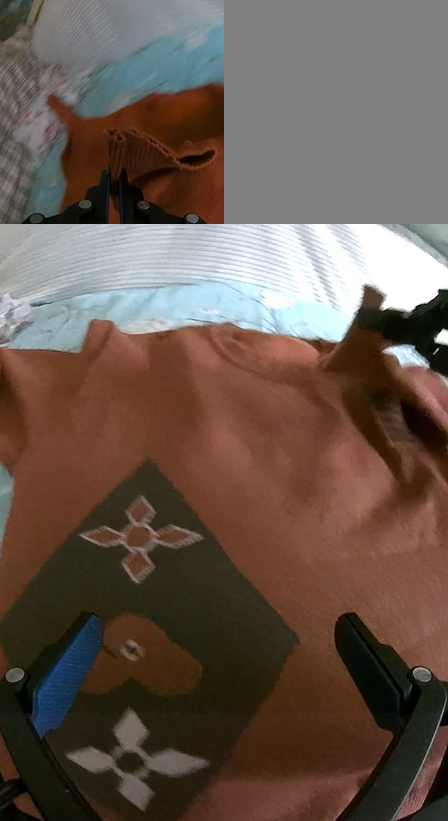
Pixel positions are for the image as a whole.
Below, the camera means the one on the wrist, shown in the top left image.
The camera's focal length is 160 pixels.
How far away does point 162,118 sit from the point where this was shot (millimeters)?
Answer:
274mm
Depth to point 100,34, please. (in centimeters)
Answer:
44.1cm
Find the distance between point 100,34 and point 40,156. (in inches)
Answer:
21.0in
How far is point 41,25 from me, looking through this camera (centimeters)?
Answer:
51.5cm
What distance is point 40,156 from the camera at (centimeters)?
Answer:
61.0cm
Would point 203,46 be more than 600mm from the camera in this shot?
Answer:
nope
